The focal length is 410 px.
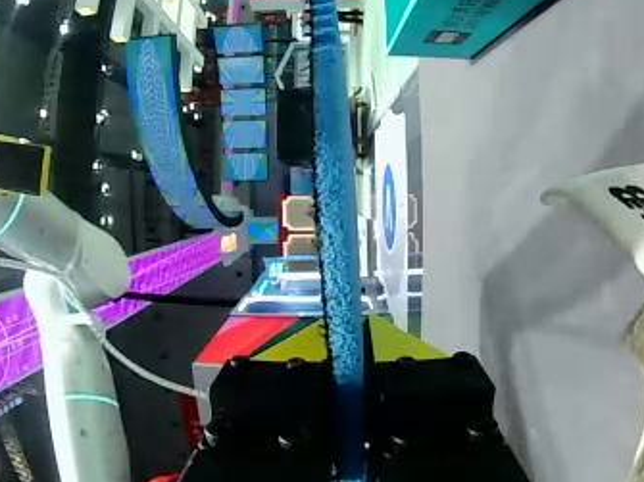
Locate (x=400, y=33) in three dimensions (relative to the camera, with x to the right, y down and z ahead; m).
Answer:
(0.099, -0.262, 0.462)

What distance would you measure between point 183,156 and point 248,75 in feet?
6.357

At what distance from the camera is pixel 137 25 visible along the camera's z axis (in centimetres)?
647.4

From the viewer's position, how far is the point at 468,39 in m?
0.470

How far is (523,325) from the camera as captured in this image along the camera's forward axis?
17.94 inches

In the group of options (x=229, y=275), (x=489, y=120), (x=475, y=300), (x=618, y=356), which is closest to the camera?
(x=618, y=356)

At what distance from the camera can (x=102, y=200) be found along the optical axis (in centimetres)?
680.8

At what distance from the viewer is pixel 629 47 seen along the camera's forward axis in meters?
0.221

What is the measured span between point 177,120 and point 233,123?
1065 mm

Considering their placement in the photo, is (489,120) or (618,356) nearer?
(618,356)

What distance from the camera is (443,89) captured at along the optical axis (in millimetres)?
741

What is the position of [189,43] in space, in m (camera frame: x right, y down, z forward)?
(-2.709, -3.802, 7.082)

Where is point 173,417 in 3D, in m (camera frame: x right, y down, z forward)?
(-2.880, 3.539, 7.087)

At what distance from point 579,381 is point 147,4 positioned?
8.313 meters

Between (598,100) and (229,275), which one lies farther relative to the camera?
(229,275)

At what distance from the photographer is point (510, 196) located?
0.487 m

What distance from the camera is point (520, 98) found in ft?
1.407

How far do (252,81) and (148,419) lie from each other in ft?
22.672

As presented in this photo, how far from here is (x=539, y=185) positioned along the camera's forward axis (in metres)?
0.405

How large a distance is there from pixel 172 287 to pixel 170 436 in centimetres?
313.7

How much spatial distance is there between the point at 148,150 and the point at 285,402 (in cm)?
802.5

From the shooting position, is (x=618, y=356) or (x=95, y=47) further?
(x=95, y=47)

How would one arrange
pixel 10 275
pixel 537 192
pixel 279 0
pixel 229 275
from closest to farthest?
pixel 537 192
pixel 10 275
pixel 279 0
pixel 229 275
